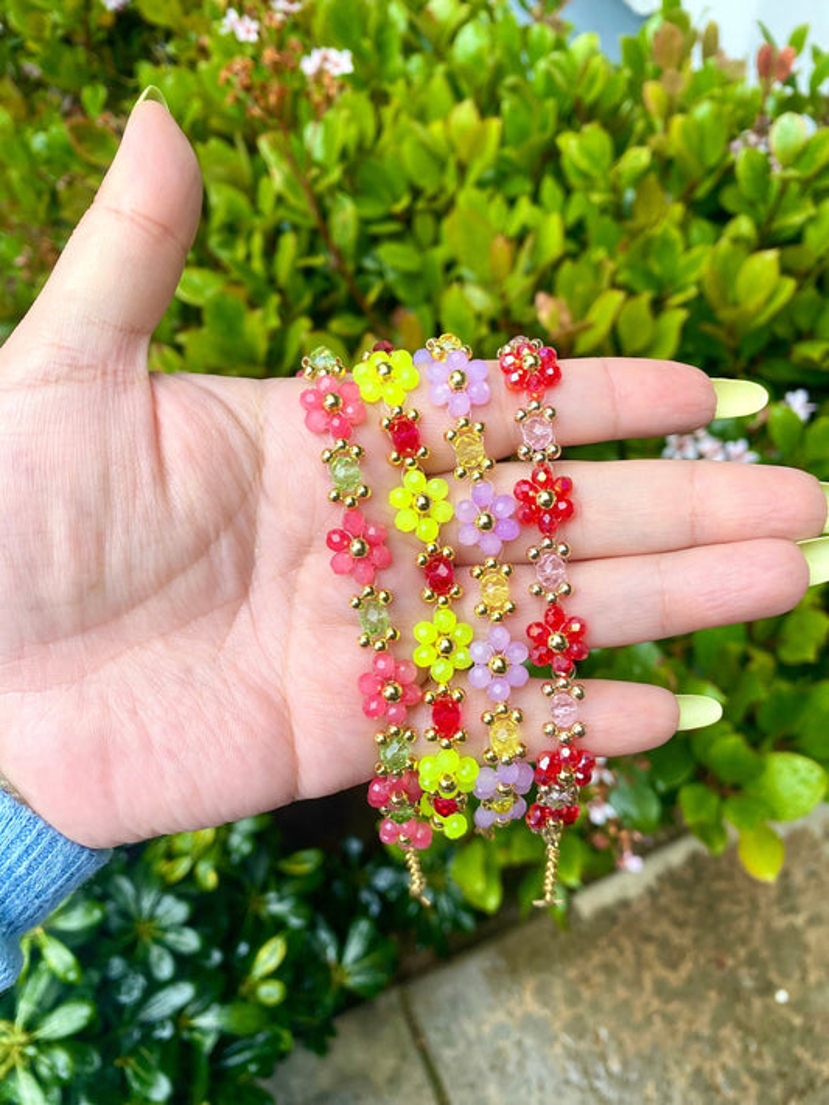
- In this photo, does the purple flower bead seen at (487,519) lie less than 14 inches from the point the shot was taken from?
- Yes
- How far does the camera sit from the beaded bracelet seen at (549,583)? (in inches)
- 9.9 inches
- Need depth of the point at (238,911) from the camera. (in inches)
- 11.4 inches
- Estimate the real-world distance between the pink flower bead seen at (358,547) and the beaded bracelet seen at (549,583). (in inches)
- 1.5 inches
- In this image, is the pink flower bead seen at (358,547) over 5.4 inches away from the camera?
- Yes
